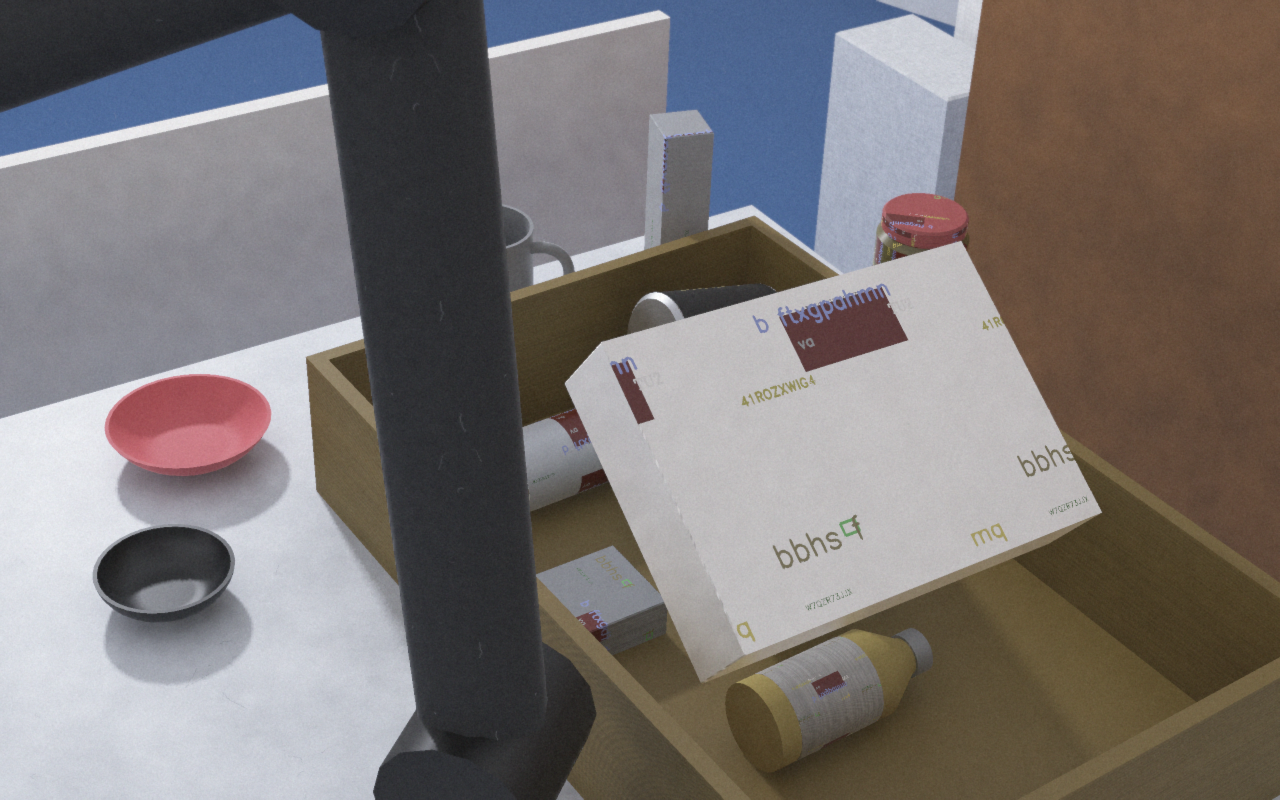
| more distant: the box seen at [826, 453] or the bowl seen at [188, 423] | the bowl |
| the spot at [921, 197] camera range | 152cm |
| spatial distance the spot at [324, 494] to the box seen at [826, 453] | 43cm |
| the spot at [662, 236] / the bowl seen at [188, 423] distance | 40cm |
